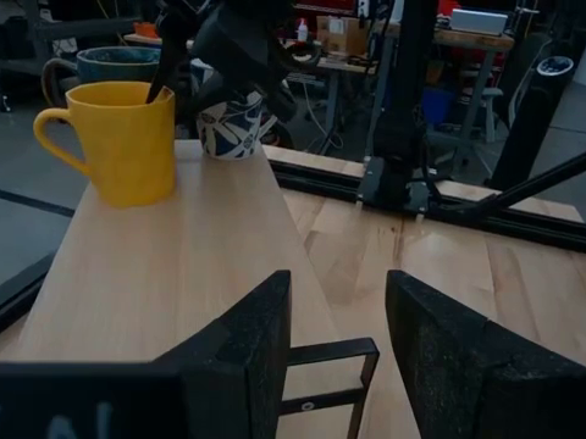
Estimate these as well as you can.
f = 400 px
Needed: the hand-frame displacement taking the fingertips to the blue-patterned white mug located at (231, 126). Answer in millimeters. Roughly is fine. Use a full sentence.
The arm brings its fingertips to the blue-patterned white mug located at (231, 126) by translating the gripper 100 mm left, 6 mm up and 367 mm forward.
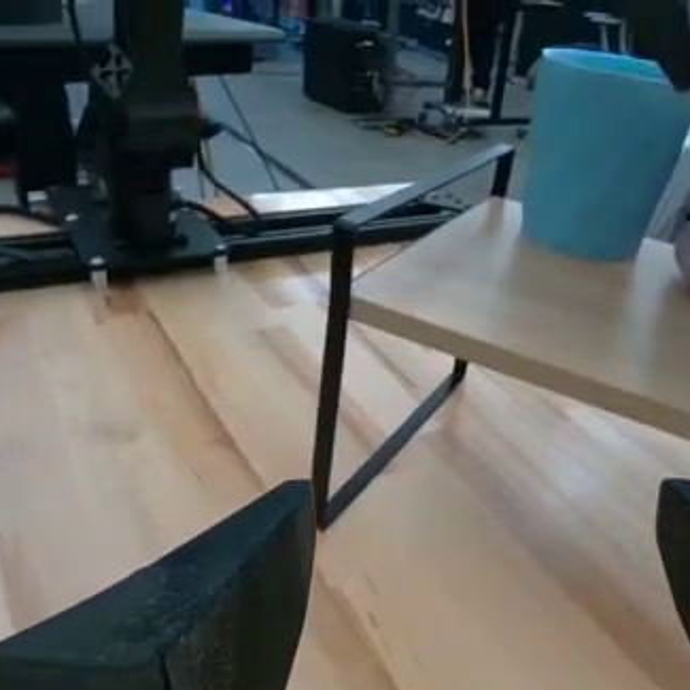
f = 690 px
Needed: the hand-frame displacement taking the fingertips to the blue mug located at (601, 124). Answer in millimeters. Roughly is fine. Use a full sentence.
The arm brings its fingertips to the blue mug located at (601, 124) by translating the gripper 76 mm right, 58 mm up and 274 mm forward.
